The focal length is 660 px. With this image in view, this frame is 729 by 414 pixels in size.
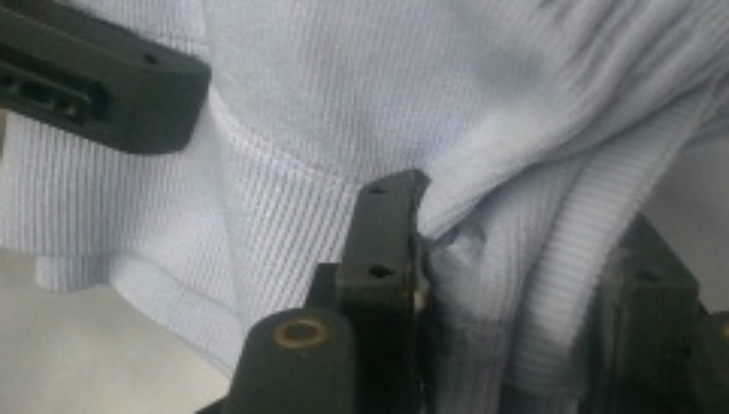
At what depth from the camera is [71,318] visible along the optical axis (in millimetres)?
309

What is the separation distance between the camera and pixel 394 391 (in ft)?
0.255

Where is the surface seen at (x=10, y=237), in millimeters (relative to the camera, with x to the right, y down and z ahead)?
(-78, 7, 153)

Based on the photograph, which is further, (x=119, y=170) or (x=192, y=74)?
(x=119, y=170)

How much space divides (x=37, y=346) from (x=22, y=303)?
0.027 meters

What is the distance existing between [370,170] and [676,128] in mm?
42

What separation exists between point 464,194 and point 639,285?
0.022 m

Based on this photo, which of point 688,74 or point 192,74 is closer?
point 688,74

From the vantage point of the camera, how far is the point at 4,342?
0.328m

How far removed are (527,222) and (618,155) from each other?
0.013m

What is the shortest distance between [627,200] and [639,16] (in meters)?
0.020

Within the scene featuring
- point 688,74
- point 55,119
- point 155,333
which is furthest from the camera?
point 155,333

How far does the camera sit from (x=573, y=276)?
7.1cm

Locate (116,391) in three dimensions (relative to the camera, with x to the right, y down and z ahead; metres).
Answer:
(-0.101, 0.076, 0.281)

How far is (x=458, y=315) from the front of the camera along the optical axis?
7.8 centimetres

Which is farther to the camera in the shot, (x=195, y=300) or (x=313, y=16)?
(x=195, y=300)

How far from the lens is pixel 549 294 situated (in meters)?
0.072

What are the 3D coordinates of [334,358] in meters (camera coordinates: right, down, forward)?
(-0.003, 0.015, 0.067)

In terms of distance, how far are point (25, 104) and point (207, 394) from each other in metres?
0.157

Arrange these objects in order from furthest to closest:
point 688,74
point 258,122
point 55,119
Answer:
point 55,119 → point 258,122 → point 688,74

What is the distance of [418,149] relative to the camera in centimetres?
8.9

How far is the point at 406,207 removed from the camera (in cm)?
8.4

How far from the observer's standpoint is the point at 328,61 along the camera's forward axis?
3.46 inches
